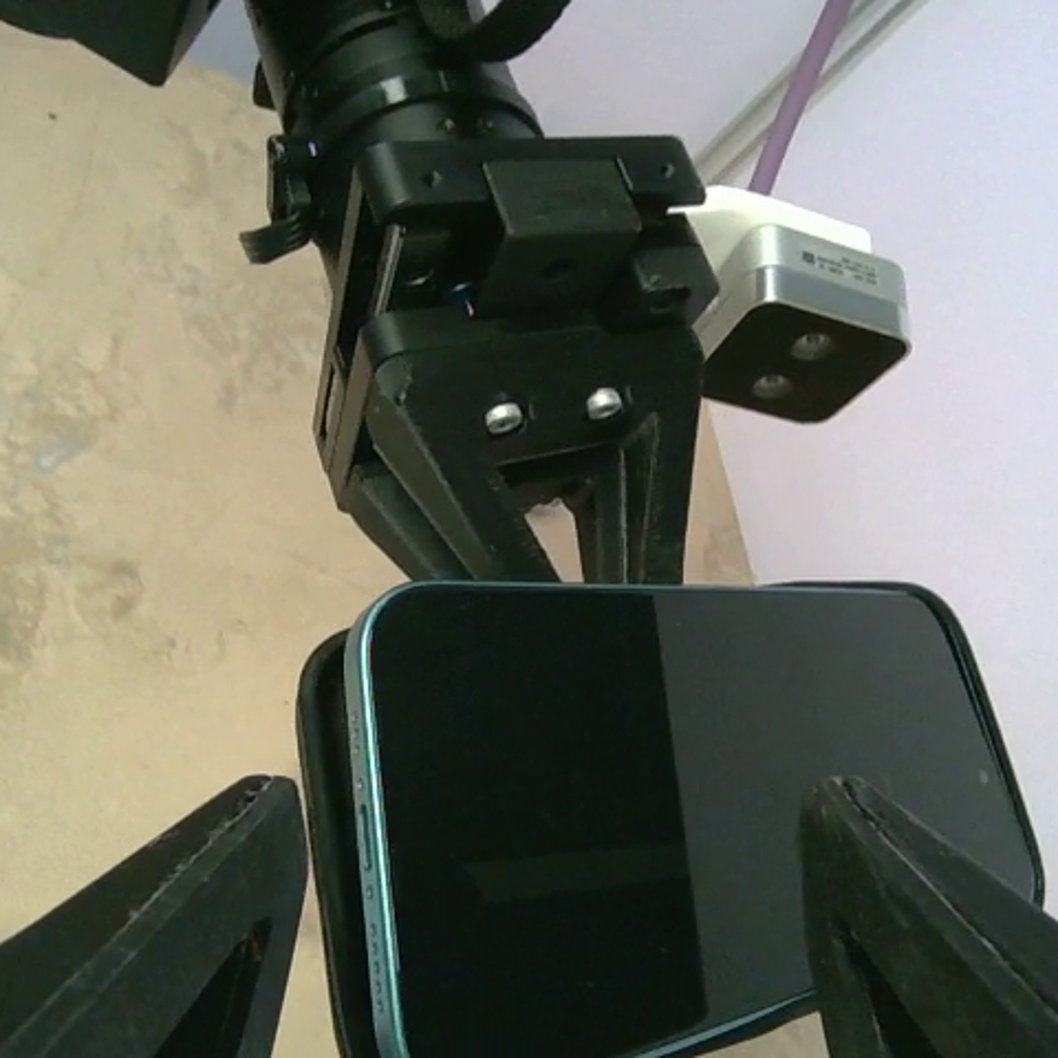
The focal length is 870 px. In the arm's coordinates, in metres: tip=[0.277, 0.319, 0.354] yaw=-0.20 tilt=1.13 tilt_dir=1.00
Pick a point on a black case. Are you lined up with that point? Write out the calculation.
Black case: at (320, 721)
Going straight down, the gripper lands at: (424, 861)
Offset right in the image ≈ -0.009 m
Offset up in the image ≈ 0.023 m
Image right, in the arm's axes = (cos(yaw), sin(yaw)) = (cos(-0.20), sin(-0.20)) = (0.980, -0.199)
Image up, in the arm's axes = (-sin(yaw), cos(yaw)) = (0.199, 0.980)
Move = offset right · image right + offset up · image up = -0.009 · (0.980, -0.199) + 0.023 · (0.199, 0.980) = (-0.004, 0.024) m
Goal = tip + move = (0.277, 0.319) + (-0.004, 0.024) = (0.273, 0.343) m
Length of the move = √((-0.004)² + 0.024²) = 0.024 m
Lined up (within 0.02 m)? 0.024 ≥ 0.02, so no
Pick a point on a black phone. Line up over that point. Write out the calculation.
Black phone: at (580, 770)
Going straight down, the gripper lands at: (424, 861)
Offset right in the image ≈ 0.023 m
Offset up in the image ≈ 0.015 m
Image right, in the arm's axes = (cos(yaw), sin(yaw)) = (cos(-0.20), sin(-0.20)) = (0.980, -0.199)
Image up, in the arm's axes = (-sin(yaw), cos(yaw)) = (0.199, 0.980)
Move = offset right · image right + offset up · image up = 0.023 · (0.980, -0.199) + 0.015 · (0.199, 0.980) = (0.026, 0.010) m
Goal = tip + move = (0.277, 0.319) + (0.026, 0.010) = (0.303, 0.329) m
Length of the move = √(0.026² + 0.010²) = 0.028 m
Already lined up (within 0.02 m)? 0.028 ≥ 0.02, so no
